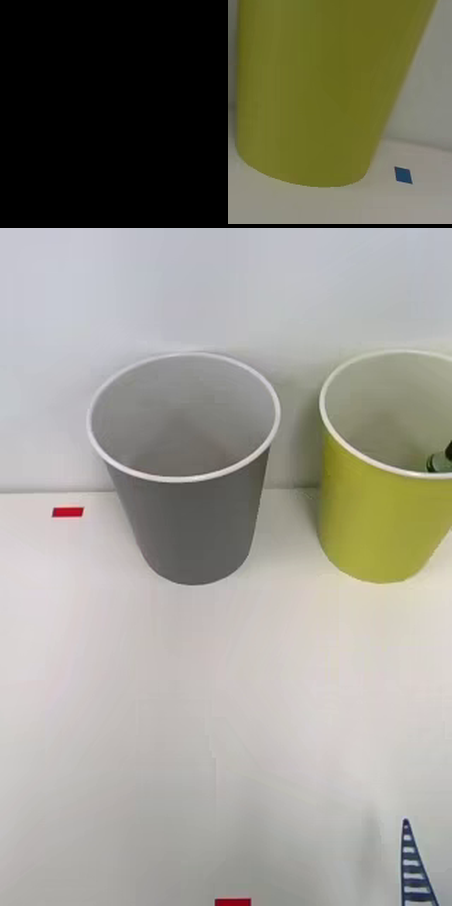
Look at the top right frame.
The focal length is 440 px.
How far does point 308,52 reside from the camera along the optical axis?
0.402 m

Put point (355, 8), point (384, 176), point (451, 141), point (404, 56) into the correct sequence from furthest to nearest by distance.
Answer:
point (451, 141) > point (384, 176) > point (404, 56) > point (355, 8)

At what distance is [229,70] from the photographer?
598mm

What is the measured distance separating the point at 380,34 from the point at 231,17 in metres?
0.244

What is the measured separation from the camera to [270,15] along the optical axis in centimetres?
40.3

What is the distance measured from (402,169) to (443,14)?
0.191 meters

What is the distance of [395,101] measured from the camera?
18.63 inches

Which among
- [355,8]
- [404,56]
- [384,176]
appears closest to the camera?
[355,8]

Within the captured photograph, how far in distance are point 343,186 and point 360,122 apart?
0.076m

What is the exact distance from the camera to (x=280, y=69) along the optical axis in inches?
16.27

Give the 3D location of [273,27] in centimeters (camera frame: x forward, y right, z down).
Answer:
(40.4, -5.9, -7.2)

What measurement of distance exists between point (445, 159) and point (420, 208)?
0.160 meters

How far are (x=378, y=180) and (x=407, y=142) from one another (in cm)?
14.9

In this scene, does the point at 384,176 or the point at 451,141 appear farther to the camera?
the point at 451,141

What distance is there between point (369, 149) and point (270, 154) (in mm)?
104

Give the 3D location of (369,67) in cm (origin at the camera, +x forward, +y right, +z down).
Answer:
(41.7, 2.5, -3.7)

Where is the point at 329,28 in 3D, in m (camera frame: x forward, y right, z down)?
(0.393, -0.010, -0.067)

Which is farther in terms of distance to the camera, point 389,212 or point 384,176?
point 384,176

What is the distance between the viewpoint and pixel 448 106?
0.625 meters

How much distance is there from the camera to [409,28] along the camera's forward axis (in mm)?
422

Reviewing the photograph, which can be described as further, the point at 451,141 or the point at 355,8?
the point at 451,141

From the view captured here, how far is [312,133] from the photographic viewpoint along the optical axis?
429mm

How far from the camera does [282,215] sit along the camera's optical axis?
39.1cm
